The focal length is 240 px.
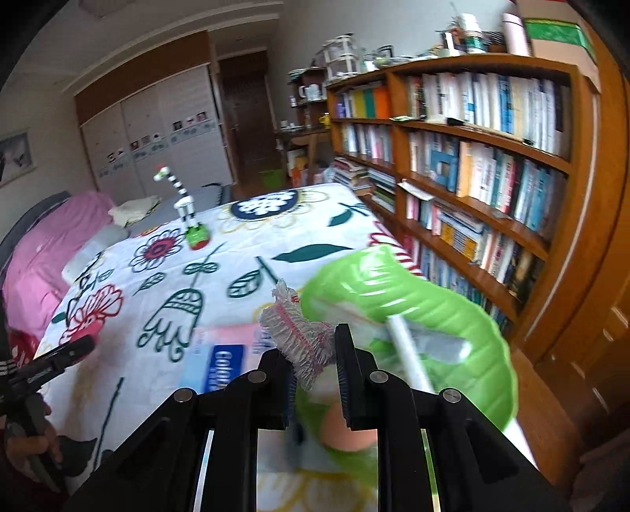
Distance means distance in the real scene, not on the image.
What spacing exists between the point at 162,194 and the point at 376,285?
3.853 m

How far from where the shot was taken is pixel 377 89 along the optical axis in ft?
3.362

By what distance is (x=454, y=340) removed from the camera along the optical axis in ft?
0.545

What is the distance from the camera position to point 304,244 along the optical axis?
1.208ft

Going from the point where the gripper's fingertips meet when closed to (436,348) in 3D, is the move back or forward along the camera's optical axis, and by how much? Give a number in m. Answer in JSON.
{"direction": "forward", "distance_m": 0.045}

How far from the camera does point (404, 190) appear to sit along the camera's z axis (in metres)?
1.081

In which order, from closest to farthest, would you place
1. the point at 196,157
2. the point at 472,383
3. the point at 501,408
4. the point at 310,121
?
1. the point at 501,408
2. the point at 472,383
3. the point at 310,121
4. the point at 196,157

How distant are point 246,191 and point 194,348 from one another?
3.009 m

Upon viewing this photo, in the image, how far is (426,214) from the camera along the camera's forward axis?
1.034m

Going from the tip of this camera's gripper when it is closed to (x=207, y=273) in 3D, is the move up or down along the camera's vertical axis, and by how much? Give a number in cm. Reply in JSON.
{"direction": "up", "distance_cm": 2.7}

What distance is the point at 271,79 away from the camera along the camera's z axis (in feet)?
12.037

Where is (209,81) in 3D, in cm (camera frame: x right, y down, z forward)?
(-150.1, -261.3, 243.3)

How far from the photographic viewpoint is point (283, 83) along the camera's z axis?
3036 mm

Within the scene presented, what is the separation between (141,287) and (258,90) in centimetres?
542.5

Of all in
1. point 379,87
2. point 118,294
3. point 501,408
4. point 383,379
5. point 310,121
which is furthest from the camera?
point 310,121

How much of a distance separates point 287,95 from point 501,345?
4011mm

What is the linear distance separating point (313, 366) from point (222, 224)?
430mm

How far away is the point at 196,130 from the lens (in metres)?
2.780

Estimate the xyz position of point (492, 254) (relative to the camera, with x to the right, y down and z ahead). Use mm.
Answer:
(646, -45, 715)

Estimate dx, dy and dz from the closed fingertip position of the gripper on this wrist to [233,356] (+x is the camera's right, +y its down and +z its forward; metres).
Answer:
(-0.064, 0.032, 0.041)

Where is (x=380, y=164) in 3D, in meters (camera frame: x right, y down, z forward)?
(0.347, -0.543, 1.174)

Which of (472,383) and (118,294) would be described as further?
(118,294)

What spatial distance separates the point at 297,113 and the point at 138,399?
9.301ft

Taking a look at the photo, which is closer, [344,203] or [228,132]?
[344,203]

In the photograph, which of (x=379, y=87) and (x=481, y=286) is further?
(x=379, y=87)

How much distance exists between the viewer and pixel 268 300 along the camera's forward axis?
0.934ft

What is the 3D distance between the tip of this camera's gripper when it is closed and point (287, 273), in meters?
0.196
